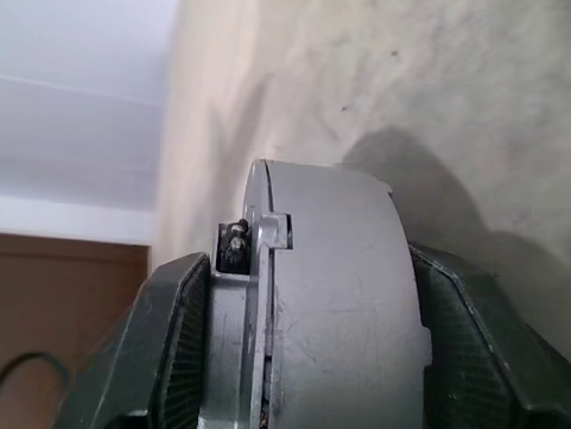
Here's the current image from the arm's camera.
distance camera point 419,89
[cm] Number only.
12

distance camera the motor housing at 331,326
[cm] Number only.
7

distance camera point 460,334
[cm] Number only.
7

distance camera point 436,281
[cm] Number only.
8

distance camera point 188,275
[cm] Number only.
8

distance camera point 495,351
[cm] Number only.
6

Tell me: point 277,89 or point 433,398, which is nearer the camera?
point 433,398

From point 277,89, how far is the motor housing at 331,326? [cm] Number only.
17

